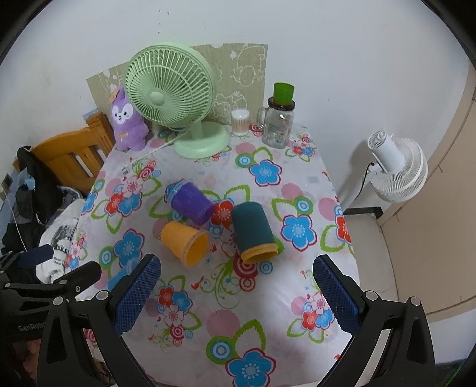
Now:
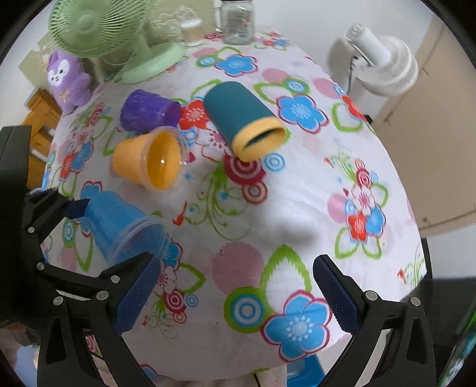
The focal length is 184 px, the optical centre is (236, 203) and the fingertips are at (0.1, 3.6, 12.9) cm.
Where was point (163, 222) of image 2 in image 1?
[184, 283]
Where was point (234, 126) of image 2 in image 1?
[245, 243]
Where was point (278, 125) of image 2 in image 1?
[274, 249]
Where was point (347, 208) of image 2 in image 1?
[305, 307]
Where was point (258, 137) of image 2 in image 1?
[258, 255]
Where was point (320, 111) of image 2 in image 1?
[313, 232]
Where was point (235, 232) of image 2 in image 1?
[228, 304]
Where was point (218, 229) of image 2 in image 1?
[218, 299]
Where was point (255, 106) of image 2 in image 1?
[263, 232]
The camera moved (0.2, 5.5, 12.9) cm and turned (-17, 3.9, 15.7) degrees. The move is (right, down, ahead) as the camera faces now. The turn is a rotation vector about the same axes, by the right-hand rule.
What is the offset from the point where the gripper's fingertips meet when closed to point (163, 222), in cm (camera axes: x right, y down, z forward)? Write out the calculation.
In image 1: (184, 283)
Lens distortion: too large to triangulate
Depth by eye ≈ 21.1 cm
Right of the camera ≈ -9.0 cm
Down from the camera ≈ 2.3 cm
Offset = (right, down, depth) - fingertips = (-9.0, 2.3, 21.1) - (0.1, 3.6, 12.9) = (-9.1, -1.3, 8.2) cm
Between the fingers? no
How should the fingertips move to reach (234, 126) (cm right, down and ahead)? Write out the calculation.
In image 1: (245, 243)
Lens distortion: too large to triangulate
Depth by eye ≈ 18.5 cm
Right of the camera ≈ -0.3 cm
Down from the camera ≈ -8.3 cm
Offset = (right, down, depth) - fingertips = (-0.3, -8.3, 18.5) - (0.1, 3.6, 12.9) = (-0.4, -11.9, 5.6) cm
Between the fingers? no
